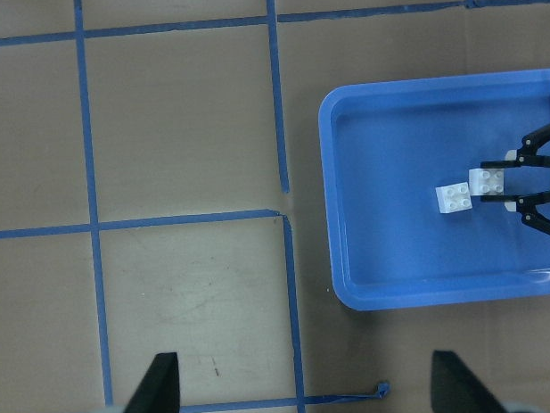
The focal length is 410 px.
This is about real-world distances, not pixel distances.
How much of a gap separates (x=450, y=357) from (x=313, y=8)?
477mm

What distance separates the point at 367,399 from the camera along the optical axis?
1.685 feet

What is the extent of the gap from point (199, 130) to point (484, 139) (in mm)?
352

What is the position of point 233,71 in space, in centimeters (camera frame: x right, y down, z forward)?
(-5.2, -16.7, 51.3)

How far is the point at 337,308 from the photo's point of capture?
51.3 cm

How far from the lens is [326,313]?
0.51 m

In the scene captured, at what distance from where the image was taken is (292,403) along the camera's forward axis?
0.51 meters

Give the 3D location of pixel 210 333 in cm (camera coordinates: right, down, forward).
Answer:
(-8.0, 15.8, 51.5)

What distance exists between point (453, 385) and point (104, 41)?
1.762ft

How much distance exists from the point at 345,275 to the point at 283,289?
7.8 centimetres

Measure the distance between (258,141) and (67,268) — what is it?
287 millimetres

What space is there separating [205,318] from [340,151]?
0.27m

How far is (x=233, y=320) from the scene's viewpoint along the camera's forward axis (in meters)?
0.52

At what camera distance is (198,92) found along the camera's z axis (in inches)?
20.20

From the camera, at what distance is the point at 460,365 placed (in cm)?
13.1

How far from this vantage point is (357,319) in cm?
51.3

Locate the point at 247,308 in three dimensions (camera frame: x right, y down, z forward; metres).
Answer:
(-0.034, 0.127, 0.514)

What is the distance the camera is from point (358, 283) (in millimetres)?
511
